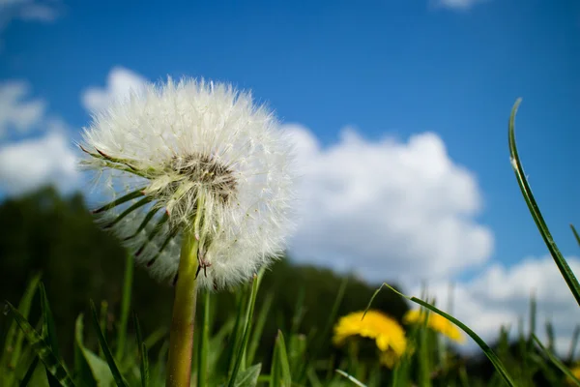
Operator: How far from the camera would you say the grass blade at <125, 306> is?
Robot: About 29.0 centimeters
Operator: For my depth test, please say which of the surface at <162, 107> and the yellow dandelion flower at <374, 332> is the farther object.
Robot: The yellow dandelion flower at <374, 332>
Operator: What is the Euclidean distance between the grass blade at <125, 306> and the yellow dandelion flower at <374, 332>?
Robot: About 15.4 centimeters
